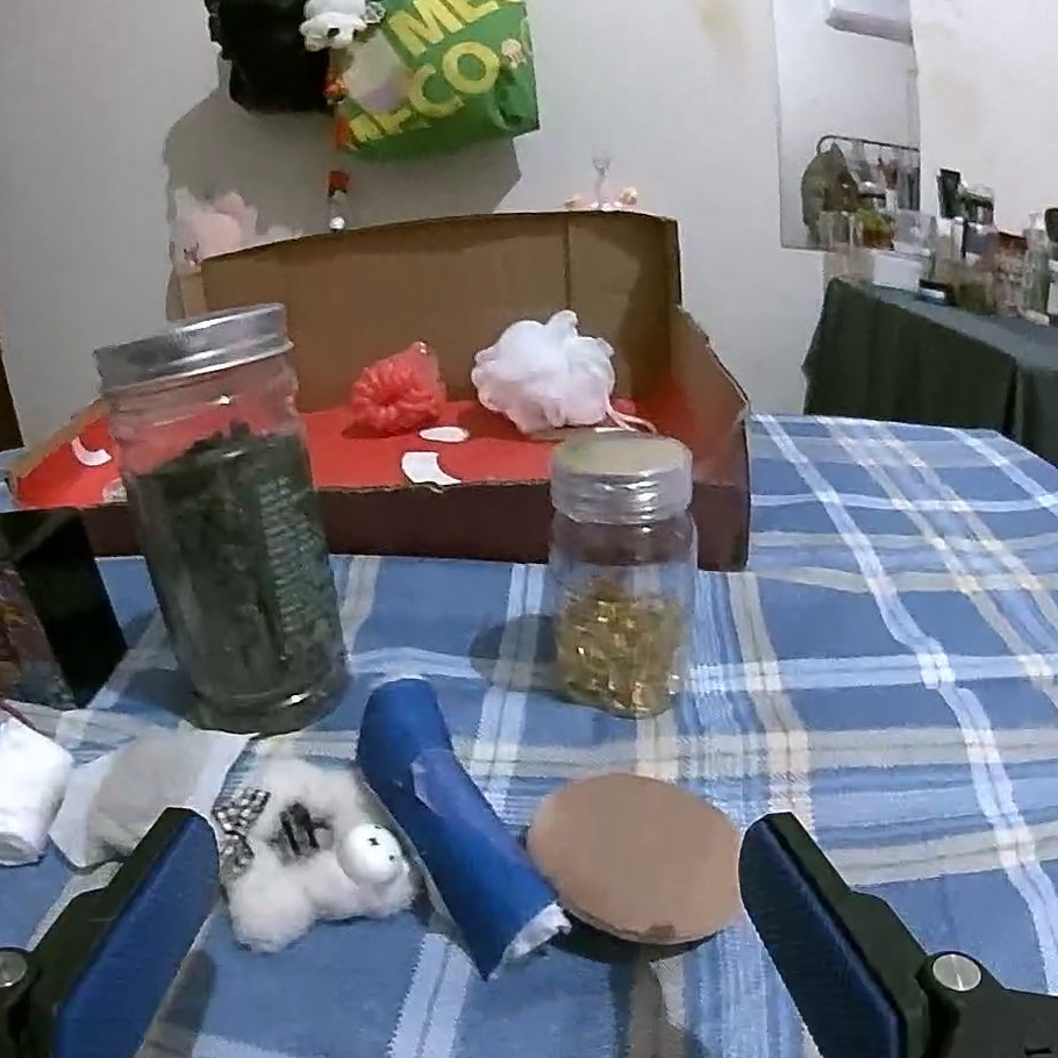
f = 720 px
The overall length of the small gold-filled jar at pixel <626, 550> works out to 8.4 centimeters.
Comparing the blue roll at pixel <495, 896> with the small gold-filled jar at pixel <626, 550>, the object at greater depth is the small gold-filled jar.
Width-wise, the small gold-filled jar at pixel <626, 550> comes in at 4.3 centimeters.
